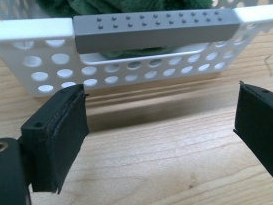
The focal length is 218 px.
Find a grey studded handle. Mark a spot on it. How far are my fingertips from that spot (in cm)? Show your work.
Where the fingertips would meet: pixel (157, 99), depth: about 11.4 cm
Grey studded handle: pixel (157, 29), depth: about 9.8 cm
Forward = object depth - fingertip depth = 9.8 - 11.4 = -1.6 cm
Right of the fingertips: about -0.1 cm
Down from the fingertips: about -3.2 cm
Total distance = sqrt(forward^2 + right^2 + down^2) = sqrt((-1.6)^2 + (-0.1)^2 + (-3.2)^2) = 3.6 cm
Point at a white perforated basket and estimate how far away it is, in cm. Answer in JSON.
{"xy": [51, 63], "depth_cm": 11.6}
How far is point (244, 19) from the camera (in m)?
0.108
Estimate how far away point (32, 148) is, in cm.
6.5
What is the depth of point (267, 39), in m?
0.216
